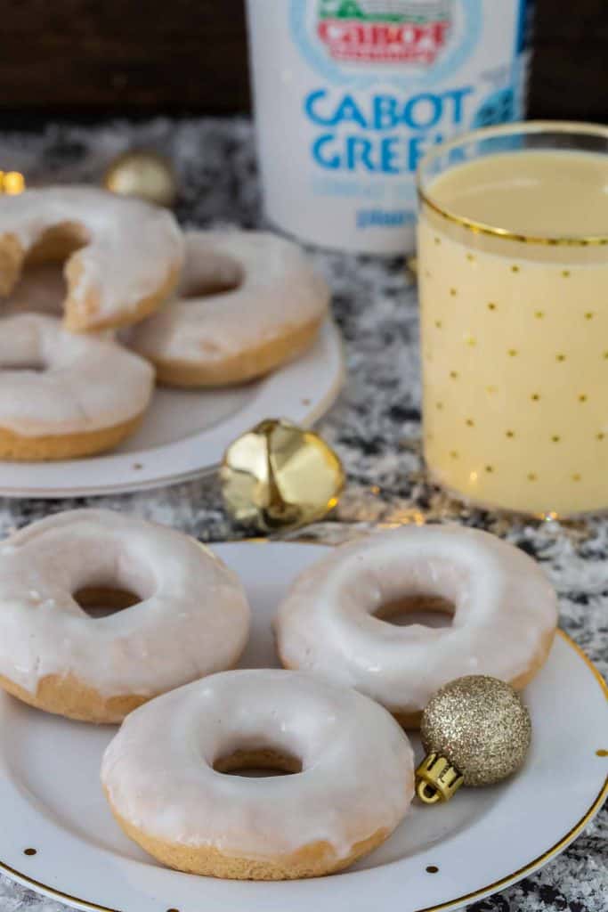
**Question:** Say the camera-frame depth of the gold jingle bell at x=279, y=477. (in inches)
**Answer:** 24.4

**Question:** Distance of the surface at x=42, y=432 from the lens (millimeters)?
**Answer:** 638

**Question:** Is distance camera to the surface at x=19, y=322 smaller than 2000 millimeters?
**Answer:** Yes

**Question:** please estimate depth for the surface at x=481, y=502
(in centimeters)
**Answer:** 63.8

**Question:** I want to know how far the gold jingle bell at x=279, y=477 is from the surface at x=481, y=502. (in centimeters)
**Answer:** 6.6

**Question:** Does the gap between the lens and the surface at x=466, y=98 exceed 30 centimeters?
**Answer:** Yes

